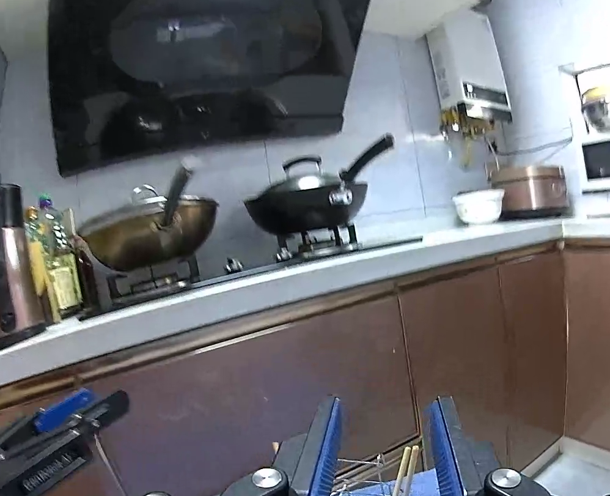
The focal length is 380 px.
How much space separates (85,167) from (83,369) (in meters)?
0.687

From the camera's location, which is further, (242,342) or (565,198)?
(565,198)

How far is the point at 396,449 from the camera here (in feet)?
2.159

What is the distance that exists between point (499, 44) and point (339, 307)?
1.678 m

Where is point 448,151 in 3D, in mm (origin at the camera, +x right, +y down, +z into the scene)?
(580, -423, 1472)

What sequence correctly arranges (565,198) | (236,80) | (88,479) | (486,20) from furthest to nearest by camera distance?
1. (486,20)
2. (565,198)
3. (236,80)
4. (88,479)

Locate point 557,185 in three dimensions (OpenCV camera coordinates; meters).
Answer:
(0.957, -0.284, 1.221)

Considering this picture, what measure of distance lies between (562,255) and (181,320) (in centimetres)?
98.5

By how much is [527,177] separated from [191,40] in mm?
1223

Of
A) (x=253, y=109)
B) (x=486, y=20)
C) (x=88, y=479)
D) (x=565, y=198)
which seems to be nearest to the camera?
(x=88, y=479)

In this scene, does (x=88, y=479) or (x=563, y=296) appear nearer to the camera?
(x=88, y=479)

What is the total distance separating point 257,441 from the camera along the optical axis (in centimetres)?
55.7

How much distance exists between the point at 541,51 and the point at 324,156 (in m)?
1.150

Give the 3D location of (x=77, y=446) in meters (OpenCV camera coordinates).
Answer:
(-0.132, 0.097, 0.158)

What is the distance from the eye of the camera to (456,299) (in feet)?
2.380

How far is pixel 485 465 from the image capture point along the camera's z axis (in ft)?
0.238

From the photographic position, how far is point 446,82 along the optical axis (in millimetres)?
1382

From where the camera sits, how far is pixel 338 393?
61.8cm

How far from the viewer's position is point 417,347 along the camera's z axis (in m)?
0.685

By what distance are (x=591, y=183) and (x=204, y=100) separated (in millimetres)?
1450

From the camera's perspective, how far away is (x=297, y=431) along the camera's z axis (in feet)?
1.919

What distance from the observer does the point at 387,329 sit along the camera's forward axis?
659 millimetres
